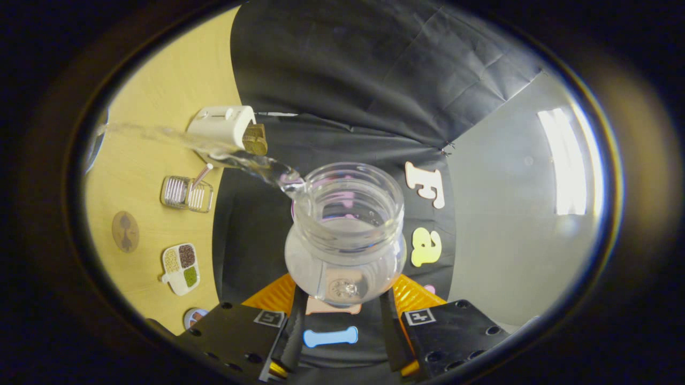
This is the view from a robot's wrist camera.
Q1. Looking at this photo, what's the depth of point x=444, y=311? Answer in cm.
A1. 6.0 cm

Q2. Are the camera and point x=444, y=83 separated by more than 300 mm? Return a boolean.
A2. true

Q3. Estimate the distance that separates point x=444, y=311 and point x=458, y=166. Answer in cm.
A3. 140.2 cm

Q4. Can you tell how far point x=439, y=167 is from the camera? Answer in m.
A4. 1.053 m

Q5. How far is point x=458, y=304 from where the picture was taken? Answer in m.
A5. 0.062 m

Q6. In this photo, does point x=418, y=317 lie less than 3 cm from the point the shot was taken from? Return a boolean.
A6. false

